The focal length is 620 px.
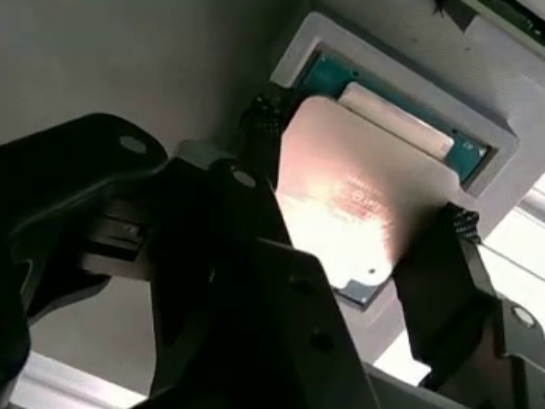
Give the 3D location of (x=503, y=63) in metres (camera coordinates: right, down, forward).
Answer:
(0.054, -0.033, 0.142)

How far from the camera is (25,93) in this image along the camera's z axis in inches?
6.05

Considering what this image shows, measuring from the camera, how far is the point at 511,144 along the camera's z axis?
142 millimetres

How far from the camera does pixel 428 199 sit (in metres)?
0.146

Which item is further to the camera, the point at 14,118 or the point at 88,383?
the point at 88,383

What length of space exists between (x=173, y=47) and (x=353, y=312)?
8.2cm

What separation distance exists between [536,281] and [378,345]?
0.170 feet

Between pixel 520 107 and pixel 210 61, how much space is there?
0.074 m

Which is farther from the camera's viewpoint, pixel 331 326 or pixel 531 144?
pixel 531 144

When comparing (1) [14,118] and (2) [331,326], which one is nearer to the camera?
(2) [331,326]

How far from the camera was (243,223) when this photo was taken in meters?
0.101

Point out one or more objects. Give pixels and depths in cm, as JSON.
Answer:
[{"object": "cpu", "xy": [340, 206], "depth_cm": 14.5}]

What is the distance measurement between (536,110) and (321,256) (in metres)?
0.062

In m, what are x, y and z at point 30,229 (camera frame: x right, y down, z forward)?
(-0.033, 0.003, 0.086)

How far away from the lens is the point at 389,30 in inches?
5.54

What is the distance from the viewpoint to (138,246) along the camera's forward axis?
11.2 centimetres

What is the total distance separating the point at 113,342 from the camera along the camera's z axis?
193mm

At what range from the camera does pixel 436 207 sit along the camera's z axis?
5.80 inches
